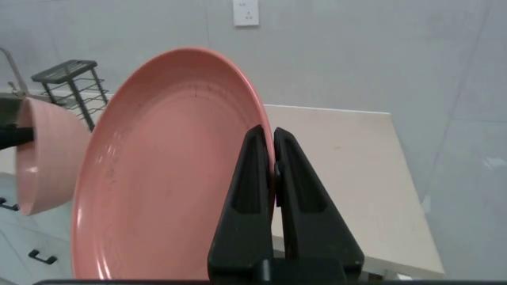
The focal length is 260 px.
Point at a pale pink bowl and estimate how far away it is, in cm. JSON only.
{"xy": [48, 157], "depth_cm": 28.5}
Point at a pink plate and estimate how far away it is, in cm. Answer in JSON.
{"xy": [185, 108], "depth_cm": 15.9}
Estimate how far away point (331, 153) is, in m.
0.62
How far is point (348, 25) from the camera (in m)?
0.75
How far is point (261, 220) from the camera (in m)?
0.07
